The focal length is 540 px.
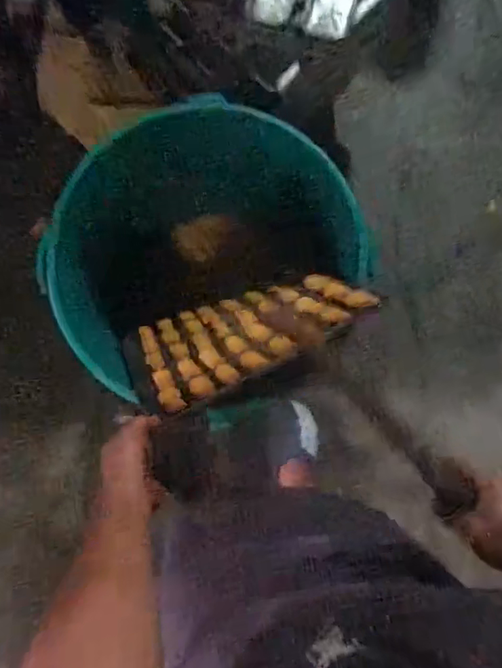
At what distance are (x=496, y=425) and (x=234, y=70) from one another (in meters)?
0.979

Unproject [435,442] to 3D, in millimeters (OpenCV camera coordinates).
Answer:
(478, 283, 1395)

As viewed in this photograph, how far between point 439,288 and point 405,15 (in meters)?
0.633

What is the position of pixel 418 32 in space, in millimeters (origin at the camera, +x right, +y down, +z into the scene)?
(385, -693, 1236)

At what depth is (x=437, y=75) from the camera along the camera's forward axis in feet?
4.198

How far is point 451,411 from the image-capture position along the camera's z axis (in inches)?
53.94

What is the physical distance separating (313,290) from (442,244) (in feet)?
2.241

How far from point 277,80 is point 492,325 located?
757 millimetres

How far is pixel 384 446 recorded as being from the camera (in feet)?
2.131

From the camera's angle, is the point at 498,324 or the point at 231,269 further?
the point at 498,324

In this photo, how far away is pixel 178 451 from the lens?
59.0 centimetres

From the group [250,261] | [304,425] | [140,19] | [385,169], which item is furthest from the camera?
[385,169]

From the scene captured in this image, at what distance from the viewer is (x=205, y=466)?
1.984 ft

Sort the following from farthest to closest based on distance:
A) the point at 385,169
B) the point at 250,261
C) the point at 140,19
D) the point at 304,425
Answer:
1. the point at 385,169
2. the point at 140,19
3. the point at 250,261
4. the point at 304,425

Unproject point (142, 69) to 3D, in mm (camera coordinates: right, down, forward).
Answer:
(-246, -602, 1221)

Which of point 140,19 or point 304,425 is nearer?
point 304,425

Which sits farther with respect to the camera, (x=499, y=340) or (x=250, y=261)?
(x=499, y=340)

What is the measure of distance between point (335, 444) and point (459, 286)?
0.833m

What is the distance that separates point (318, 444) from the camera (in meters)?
0.652

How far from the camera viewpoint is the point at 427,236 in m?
1.354

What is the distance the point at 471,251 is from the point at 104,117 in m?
0.932

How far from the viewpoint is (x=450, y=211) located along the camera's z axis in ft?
4.389

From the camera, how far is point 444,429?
54.39 inches
